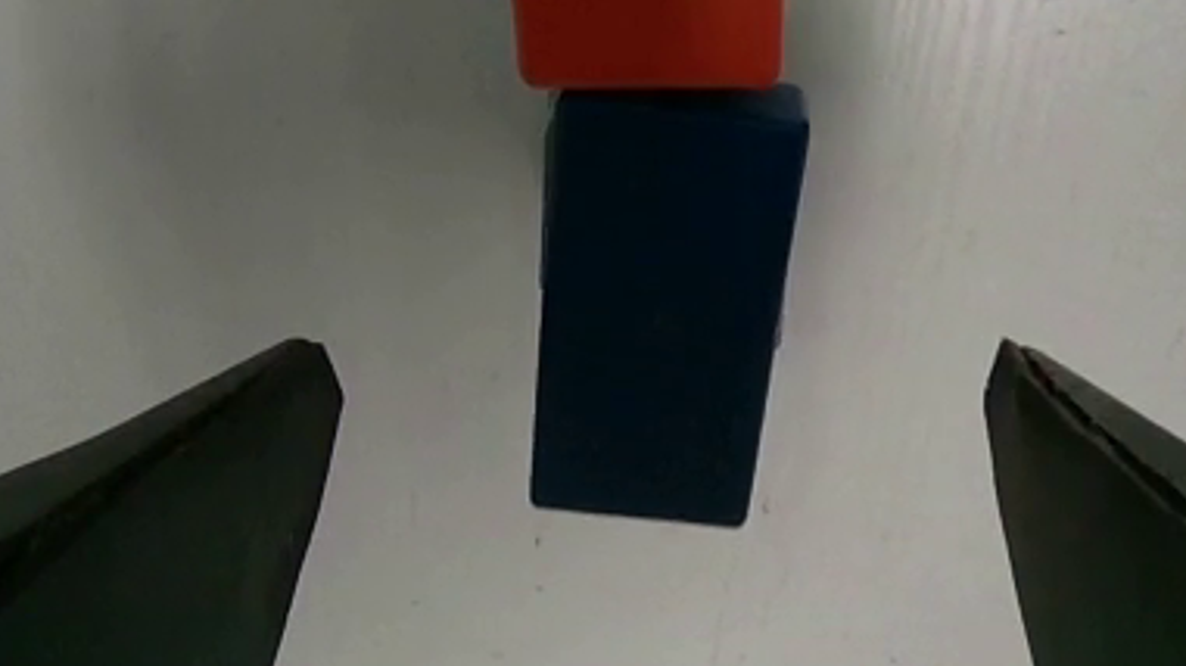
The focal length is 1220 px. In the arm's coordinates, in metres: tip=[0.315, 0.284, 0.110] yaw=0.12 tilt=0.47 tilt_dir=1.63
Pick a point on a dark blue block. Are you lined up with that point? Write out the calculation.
Dark blue block: at (670, 185)
Going straight down, the gripper lands at: (659, 351)
Error right in the image ≈ 0.002 m
Error up in the image ≈ 0.023 m
Image right, in the arm's axes = (cos(yaw), sin(yaw)) = (cos(0.12), sin(0.12)) = (0.993, 0.120)
Image up, in the arm's axes = (-sin(yaw), cos(yaw)) = (-0.120, 0.993)
Move = error right × image right + error up × image up = 0.002 × (0.993, 0.120) + 0.023 × (-0.120, 0.993) = (-0.001, 0.023) m
New position = tip + move = (0.315, 0.284) + (-0.001, 0.023) = (0.314, 0.307) m
Length of the move = √((-0.001)² + 0.023²) = 0.023 m
Lined up (within 0.02 m)? 0.023 ≥ 0.02, so no
